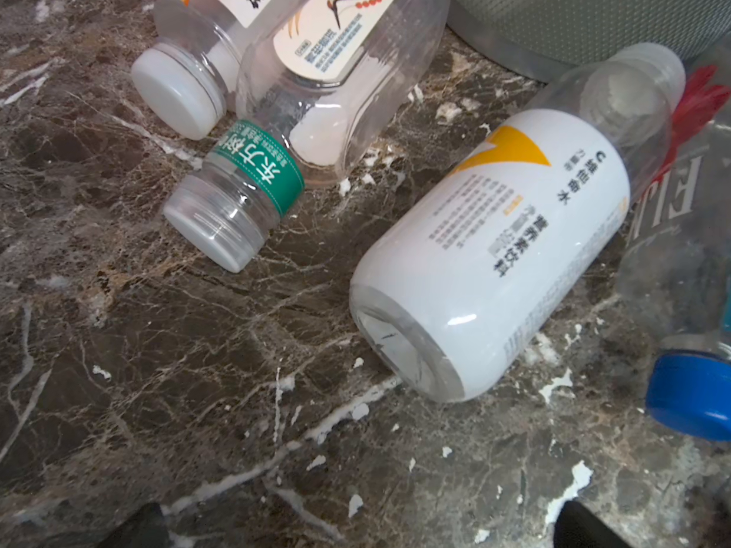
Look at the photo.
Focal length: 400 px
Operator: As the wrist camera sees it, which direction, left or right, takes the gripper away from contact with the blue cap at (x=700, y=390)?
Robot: left
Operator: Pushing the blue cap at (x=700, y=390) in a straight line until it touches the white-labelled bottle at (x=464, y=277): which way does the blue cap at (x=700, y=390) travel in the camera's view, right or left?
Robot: left
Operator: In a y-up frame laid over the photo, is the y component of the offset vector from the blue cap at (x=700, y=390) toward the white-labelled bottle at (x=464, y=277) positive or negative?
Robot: positive
